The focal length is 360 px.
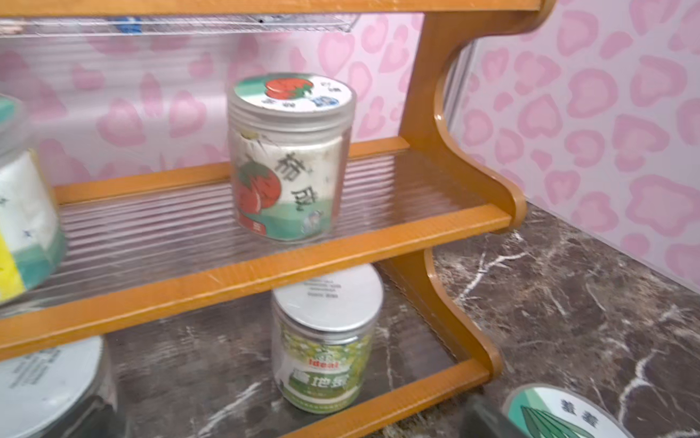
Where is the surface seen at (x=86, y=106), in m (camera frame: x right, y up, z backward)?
(-0.314, 0.126, -0.375)

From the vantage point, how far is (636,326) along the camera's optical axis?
0.467m

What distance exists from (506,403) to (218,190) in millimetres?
246

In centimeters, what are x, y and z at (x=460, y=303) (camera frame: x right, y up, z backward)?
(12.2, -9.2, -44.7)

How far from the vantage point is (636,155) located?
626 millimetres

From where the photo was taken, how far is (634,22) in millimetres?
587

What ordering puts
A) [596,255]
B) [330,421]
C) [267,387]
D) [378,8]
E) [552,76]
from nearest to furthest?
[378,8], [330,421], [267,387], [596,255], [552,76]

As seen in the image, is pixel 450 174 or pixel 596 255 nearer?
pixel 450 174

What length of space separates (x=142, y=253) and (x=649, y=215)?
713mm

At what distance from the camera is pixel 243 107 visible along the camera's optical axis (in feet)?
0.649

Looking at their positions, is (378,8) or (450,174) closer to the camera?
(378,8)

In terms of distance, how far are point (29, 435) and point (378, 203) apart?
256mm

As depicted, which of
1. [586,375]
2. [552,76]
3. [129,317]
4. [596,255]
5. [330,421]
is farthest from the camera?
[552,76]

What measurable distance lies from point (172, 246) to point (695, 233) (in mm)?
701

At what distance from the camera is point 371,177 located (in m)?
0.326

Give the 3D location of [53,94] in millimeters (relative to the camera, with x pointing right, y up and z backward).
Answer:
(-335, 132, -348)

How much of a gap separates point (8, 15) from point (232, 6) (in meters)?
0.090

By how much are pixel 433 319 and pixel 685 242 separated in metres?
0.442

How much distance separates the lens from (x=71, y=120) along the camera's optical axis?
0.371m

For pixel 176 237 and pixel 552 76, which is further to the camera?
pixel 552 76

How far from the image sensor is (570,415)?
263mm

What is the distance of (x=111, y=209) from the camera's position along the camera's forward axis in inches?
9.19

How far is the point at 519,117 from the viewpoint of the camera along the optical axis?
0.737m
